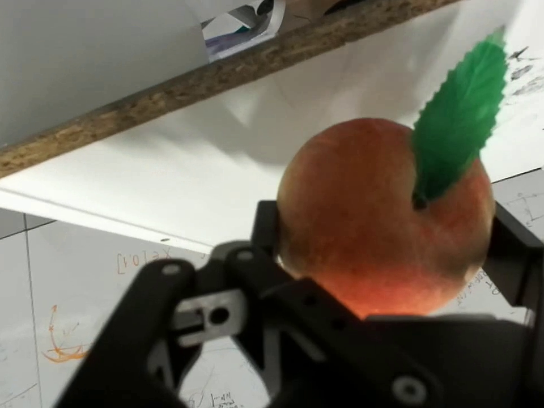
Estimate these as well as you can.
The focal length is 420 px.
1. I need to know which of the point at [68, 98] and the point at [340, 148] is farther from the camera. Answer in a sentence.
Of the two, the point at [68, 98] and the point at [340, 148], the farther is the point at [68, 98].
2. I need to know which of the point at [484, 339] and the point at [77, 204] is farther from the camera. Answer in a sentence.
Of the two, the point at [484, 339] and the point at [77, 204], the farther is the point at [77, 204].
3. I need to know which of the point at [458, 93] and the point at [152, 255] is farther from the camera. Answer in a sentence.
Of the two, the point at [458, 93] and the point at [152, 255], the farther is the point at [152, 255].
